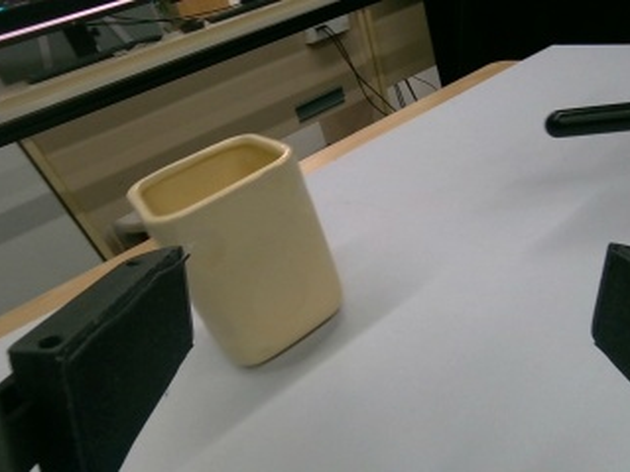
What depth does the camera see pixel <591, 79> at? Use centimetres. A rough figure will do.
The camera is 46 centimetres from pixel <591, 79>.
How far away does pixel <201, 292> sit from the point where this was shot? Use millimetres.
221 millimetres from the camera.
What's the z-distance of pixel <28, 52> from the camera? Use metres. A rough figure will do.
Around 1.81 metres.
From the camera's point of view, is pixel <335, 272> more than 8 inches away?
yes
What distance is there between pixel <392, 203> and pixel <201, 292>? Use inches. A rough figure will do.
Just about 8 inches.
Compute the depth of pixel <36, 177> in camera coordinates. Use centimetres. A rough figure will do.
126 centimetres from the camera.
